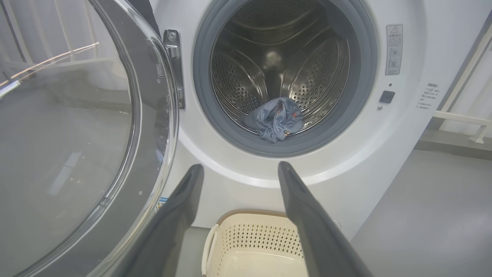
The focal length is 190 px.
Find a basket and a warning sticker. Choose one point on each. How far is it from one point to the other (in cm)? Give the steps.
Basket: pixel (251, 248), depth ~ 53.5 cm
Warning sticker: pixel (393, 29), depth ~ 29.3 cm
Difference in the image plane ~ 53.1 cm
Depth difference = 53.5 - 29.3 = 24.2 cm
Total distance = sqrt(difference in the image plane**2 + depth difference**2) = sqrt(53.1**2 + 24.2**2) = 58.4 cm
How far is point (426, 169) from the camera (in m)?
1.02
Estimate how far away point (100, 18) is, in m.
0.18
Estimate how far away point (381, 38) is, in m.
0.30
